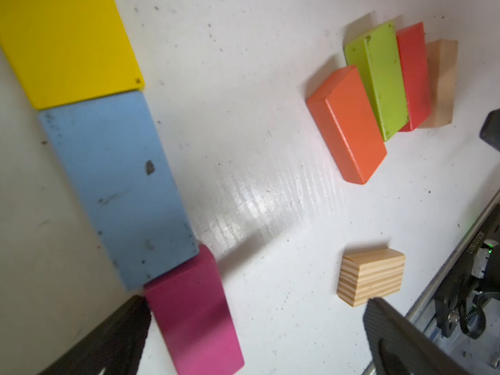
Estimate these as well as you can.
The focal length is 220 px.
* **the blue block @ (101, 133) longest dimension (m):** 0.06
* **Distance (the yellow block @ (55, 21), the blue block @ (101, 133)) (m):** 0.03
